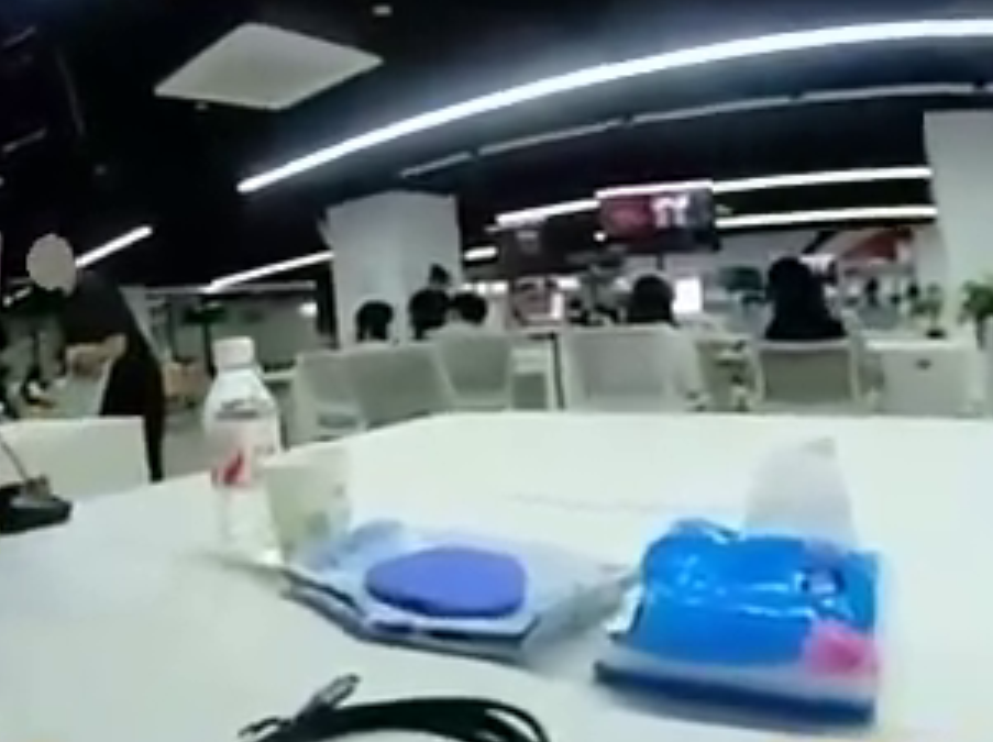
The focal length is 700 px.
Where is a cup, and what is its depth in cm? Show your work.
Location: (311, 476)
Edges: (267, 510), (349, 496)
Size in pixels = sqrt((349 - 267)**2 + (510 - 496)**2) = 83 px
Physical size ~ 6.1 cm
Distance = focal length * physical size / size in pixels = 700 * 6.1 / 83 = 51.4 cm
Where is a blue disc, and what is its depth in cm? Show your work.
Location: (443, 582)
Edges: (367, 583), (526, 583)
Size in pixels = 526 - 367 = 159 px
Physical size ~ 10.1 cm
Distance = focal length * physical size / size in pixels = 700 * 10.1 / 159 = 44.5 cm
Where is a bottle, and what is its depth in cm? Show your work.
Location: (245, 440)
Edges: (229, 337), (260, 556)
Size in pixels = sqrt((260 - 229)**2 + (556 - 337)**2) = 221 px
Physical size ~ 18.1 cm
Distance = focal length * physical size / size in pixels = 700 * 18.1 / 221 = 57.3 cm
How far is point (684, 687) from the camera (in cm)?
28.7
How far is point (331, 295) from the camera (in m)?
5.38
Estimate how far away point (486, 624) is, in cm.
36.3
